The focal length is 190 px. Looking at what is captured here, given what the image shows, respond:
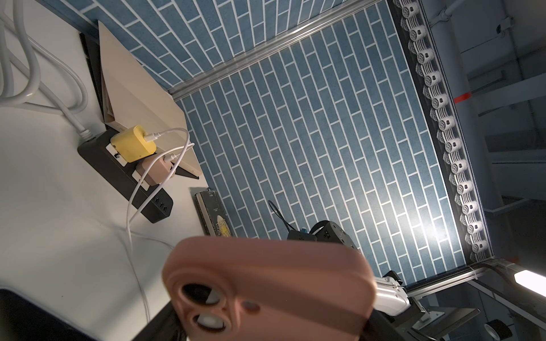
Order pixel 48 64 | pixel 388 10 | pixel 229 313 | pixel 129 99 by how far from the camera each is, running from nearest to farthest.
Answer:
pixel 229 313 < pixel 48 64 < pixel 129 99 < pixel 388 10

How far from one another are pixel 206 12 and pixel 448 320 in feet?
3.666

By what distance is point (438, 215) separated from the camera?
74.5cm

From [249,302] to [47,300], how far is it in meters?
0.246

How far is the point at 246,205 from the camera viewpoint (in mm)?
758

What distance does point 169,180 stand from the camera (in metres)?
0.465

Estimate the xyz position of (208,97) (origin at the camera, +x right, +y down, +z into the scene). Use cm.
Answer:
(-22.6, -30.5, 73.0)

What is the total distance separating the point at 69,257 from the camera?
0.698 ft

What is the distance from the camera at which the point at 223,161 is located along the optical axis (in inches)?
29.44

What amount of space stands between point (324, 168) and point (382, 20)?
1.795 feet

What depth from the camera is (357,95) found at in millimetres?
718

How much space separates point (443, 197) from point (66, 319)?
104.8cm

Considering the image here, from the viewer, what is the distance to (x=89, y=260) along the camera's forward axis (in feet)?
0.754

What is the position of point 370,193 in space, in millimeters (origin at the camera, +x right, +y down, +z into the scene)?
(406, 39, 742)

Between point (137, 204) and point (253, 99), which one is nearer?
point (137, 204)

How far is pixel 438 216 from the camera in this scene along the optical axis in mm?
745

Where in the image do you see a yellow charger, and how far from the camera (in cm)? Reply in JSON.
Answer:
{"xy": [133, 143], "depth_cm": 28.6}

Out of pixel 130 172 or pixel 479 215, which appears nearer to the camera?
pixel 130 172
